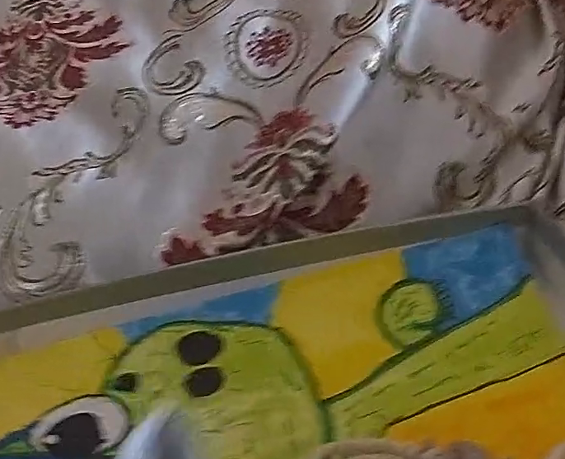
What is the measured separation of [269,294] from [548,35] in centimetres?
32.2

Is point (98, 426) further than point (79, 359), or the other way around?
point (79, 359)

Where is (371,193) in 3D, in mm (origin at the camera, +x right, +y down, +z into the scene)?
(57, -24, 386)

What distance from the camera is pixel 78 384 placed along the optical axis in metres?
0.300

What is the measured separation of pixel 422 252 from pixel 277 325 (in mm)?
89

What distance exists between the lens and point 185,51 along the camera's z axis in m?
0.454

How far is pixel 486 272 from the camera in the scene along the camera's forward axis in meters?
0.313

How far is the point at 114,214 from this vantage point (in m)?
0.380

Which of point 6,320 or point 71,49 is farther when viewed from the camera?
point 71,49

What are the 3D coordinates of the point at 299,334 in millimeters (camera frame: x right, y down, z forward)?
(9, 52, 303)

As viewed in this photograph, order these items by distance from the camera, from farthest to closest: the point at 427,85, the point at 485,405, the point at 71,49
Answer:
the point at 71,49 → the point at 427,85 → the point at 485,405

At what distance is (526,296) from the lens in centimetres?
29.9

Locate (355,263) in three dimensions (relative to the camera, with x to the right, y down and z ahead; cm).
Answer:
(3.9, 1.7, 32.9)

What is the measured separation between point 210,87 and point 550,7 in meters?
0.300

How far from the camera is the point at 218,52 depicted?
1.471ft

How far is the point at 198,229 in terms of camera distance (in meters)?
0.371

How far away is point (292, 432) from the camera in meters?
0.257

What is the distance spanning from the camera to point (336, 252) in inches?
12.99

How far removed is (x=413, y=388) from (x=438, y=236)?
0.315 ft

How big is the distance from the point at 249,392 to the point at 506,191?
8.65 inches

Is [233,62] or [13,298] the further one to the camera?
[233,62]

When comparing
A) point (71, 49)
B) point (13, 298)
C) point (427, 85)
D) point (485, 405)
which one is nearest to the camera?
point (485, 405)

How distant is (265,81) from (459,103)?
0.446ft
